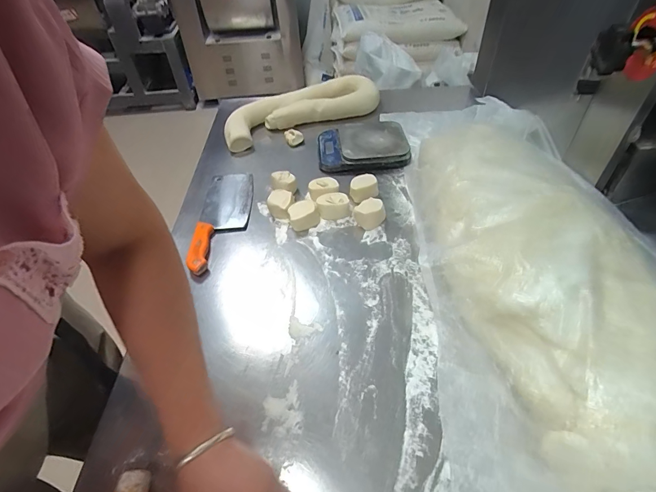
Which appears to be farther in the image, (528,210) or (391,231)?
(391,231)

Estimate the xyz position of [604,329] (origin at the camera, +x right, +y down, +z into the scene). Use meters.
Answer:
(0.305, 0.092, 0.399)

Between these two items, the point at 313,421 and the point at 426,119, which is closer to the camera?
the point at 313,421

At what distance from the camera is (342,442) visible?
1.371ft

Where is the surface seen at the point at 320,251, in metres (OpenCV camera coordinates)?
(-0.014, 0.009, 0.633)

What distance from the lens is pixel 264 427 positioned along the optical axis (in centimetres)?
43.0

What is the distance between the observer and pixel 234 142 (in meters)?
0.858

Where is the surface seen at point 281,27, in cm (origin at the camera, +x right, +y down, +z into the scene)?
(-32.9, -153.2, 253.7)

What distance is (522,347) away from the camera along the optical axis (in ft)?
1.420

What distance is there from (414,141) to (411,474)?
0.711 metres

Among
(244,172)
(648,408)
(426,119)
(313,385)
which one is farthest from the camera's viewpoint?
(426,119)

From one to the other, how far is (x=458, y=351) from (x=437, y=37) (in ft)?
7.951

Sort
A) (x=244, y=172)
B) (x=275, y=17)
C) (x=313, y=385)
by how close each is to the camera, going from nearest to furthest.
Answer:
(x=313, y=385) → (x=244, y=172) → (x=275, y=17)

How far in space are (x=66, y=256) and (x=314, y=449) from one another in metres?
0.331

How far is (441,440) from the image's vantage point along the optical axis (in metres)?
0.417

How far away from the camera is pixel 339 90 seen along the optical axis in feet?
3.346

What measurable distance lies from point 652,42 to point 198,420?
0.764 metres

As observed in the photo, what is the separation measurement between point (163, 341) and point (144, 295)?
4.7cm

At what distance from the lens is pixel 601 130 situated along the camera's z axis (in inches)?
26.73

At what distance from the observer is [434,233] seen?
0.599 meters

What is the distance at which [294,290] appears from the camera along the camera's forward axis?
573 mm

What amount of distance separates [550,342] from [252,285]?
424 millimetres

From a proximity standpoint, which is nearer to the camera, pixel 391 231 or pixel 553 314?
pixel 553 314
